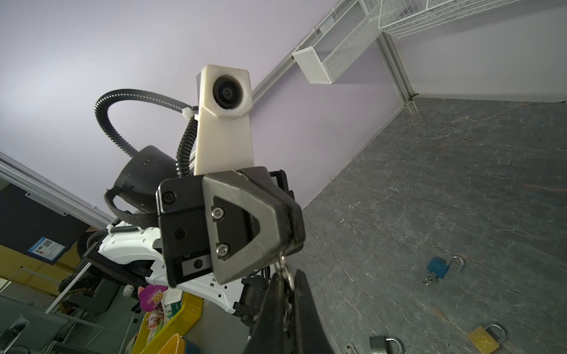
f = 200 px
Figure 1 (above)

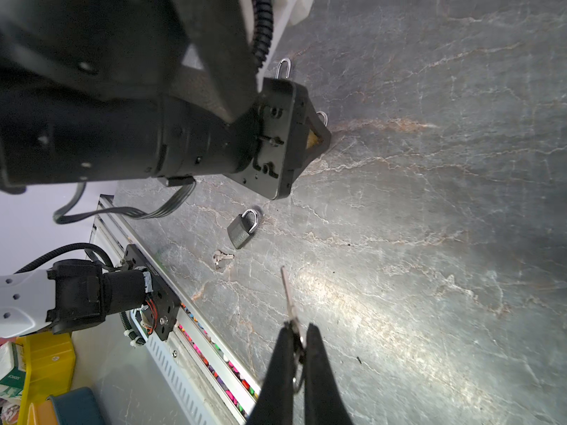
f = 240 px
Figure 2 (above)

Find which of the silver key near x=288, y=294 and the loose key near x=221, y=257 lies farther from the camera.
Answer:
The loose key
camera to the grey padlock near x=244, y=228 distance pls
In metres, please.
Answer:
Approx. 0.296 m
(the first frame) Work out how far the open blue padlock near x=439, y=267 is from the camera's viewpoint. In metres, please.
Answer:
Approx. 0.357 m
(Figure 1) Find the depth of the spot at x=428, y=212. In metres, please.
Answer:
Approx. 0.436 m
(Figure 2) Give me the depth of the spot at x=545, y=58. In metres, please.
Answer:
Approx. 0.147 m
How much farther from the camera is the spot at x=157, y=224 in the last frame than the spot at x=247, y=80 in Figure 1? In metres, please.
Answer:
0.302 m
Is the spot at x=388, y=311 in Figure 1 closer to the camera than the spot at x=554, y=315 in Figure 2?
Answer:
No
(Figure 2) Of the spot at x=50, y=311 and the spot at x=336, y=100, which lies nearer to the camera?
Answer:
The spot at x=336, y=100
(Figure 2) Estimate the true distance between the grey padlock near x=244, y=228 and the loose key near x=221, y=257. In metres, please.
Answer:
Approx. 0.066 m
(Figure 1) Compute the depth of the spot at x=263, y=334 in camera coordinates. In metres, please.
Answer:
Approx. 0.060 m
